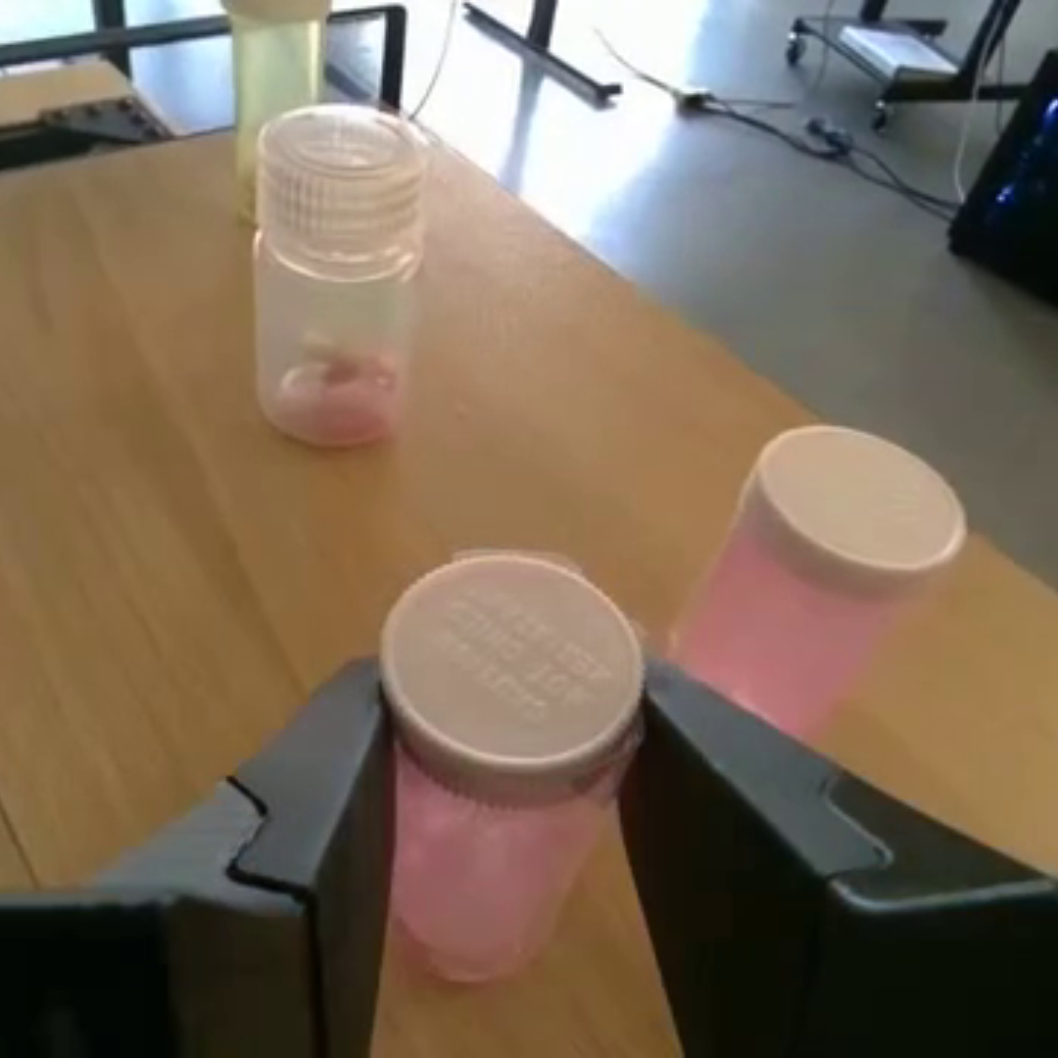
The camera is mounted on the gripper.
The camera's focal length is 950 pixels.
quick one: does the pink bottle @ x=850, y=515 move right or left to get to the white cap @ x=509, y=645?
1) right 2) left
2)
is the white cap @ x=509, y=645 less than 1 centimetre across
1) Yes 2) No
2)
